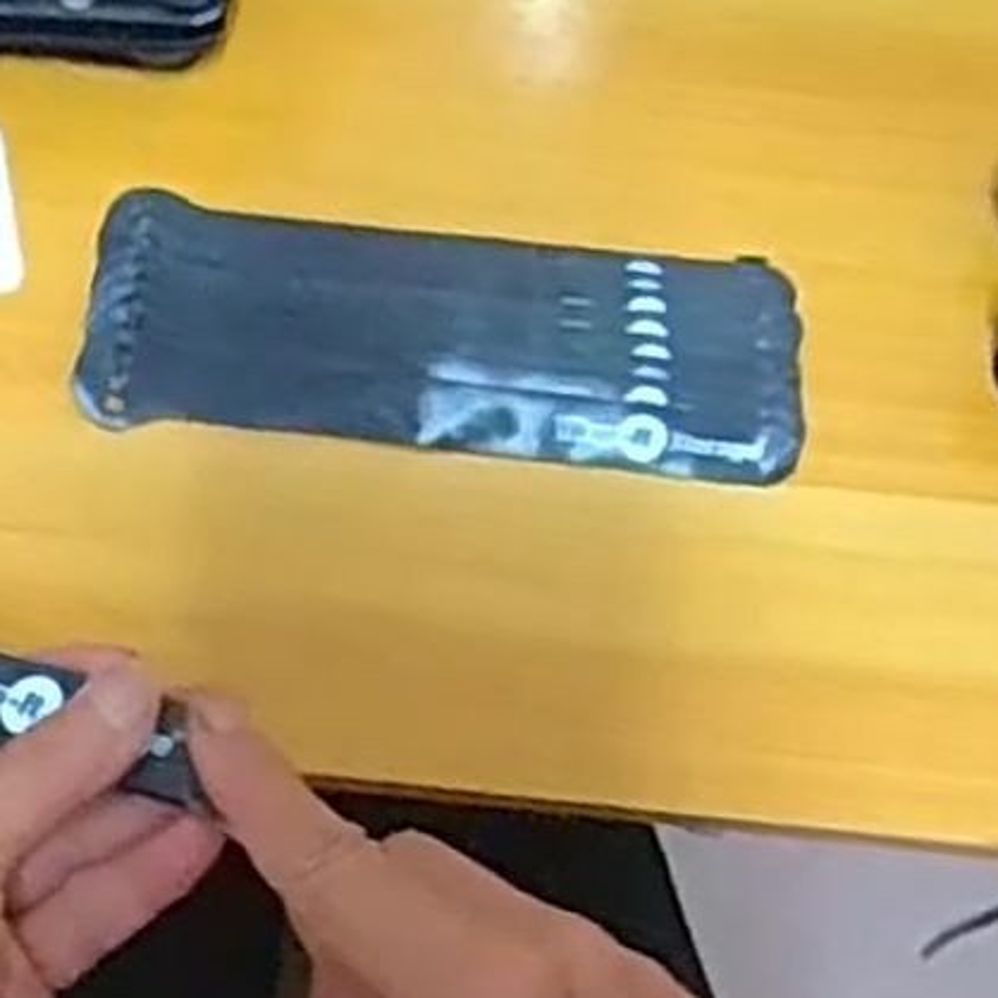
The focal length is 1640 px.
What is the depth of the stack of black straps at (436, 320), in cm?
47.0
